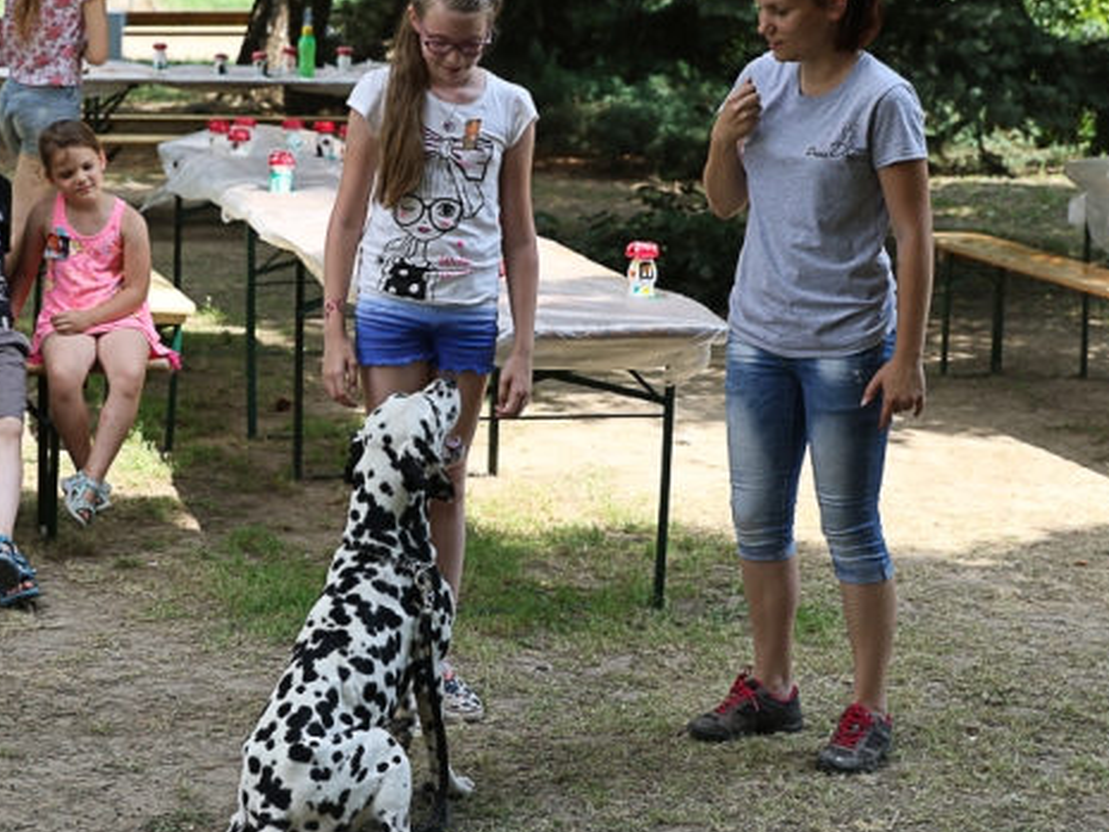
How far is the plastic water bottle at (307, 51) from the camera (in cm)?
1326.6
